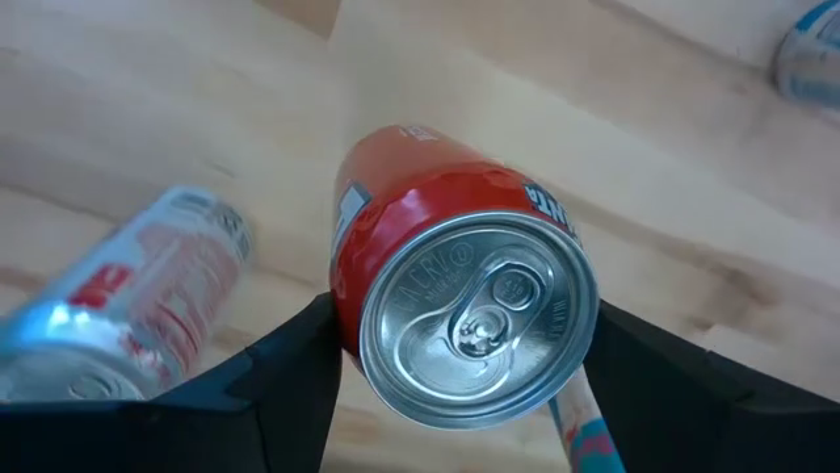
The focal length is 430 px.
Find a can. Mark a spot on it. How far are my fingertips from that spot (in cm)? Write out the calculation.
Where the fingertips would meet: at (463, 314), depth ≈ 11.0 cm
Can: at (462, 277), depth ≈ 8.9 cm
Forward = object depth - fingertip depth = 8.9 - 11.0 = -2.1 cm
Right of the fingertips ≈ -0.2 cm
Down from the fingertips ≈ -1.1 cm
Total distance = √(forward² + right² + down²) = √((-2.1)² + (-0.2)² + (-1.1)²) = 2.4 cm
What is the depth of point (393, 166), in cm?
11.5
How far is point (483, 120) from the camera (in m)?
0.23
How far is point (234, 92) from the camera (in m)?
0.22
